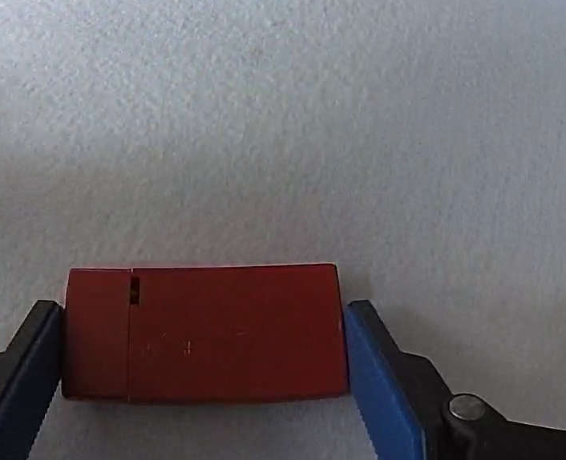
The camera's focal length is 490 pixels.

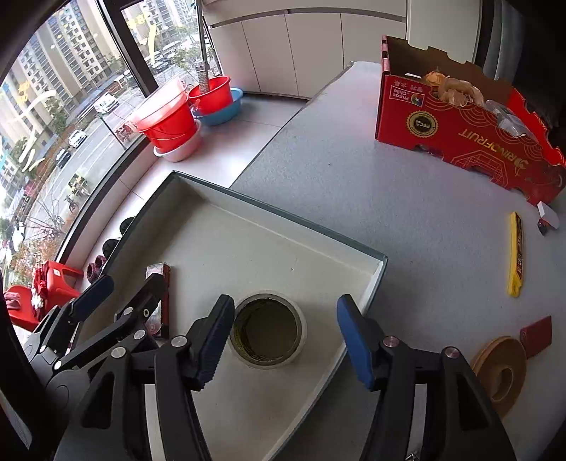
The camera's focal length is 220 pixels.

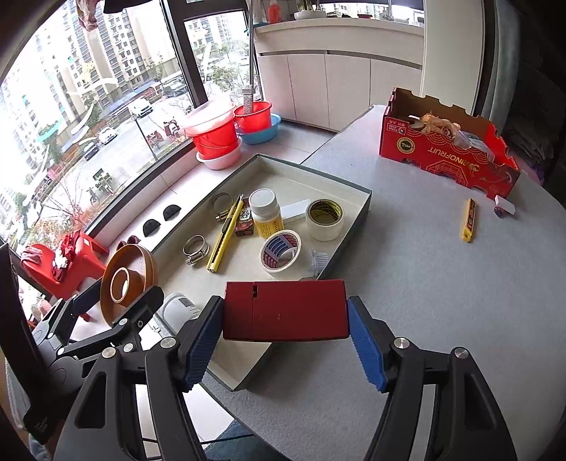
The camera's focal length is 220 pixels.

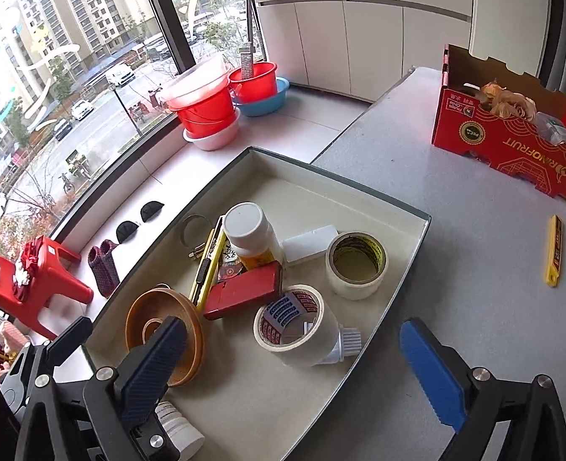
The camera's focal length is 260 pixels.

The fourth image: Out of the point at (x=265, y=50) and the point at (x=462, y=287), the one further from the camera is the point at (x=265, y=50).
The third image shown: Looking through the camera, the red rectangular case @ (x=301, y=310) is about 10.9 centimeters away.
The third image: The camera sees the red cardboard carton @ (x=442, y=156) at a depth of 29.1 centimeters.
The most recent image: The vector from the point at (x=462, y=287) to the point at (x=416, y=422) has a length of 12.1 centimeters.
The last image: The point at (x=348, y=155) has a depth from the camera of 29.6 centimeters.
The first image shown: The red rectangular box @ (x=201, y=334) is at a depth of 11.1 centimeters.
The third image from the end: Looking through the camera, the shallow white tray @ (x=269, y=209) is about 15.3 centimeters away.
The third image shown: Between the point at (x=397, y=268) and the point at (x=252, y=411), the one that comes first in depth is the point at (x=252, y=411).
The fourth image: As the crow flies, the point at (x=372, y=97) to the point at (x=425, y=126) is 104.5 centimeters.
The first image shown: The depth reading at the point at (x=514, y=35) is 18.1 centimeters.
